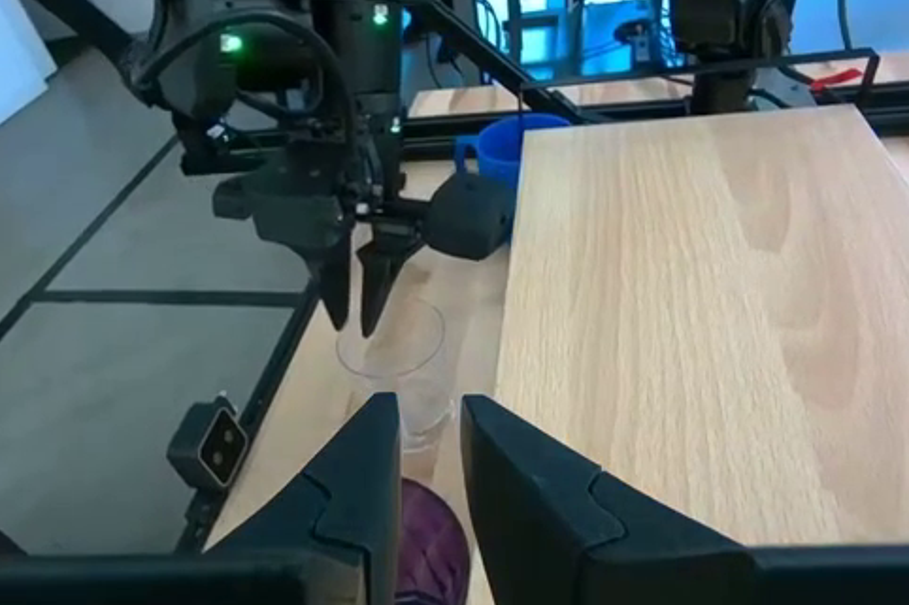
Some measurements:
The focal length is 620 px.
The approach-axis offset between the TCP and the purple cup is 0.118 meters.
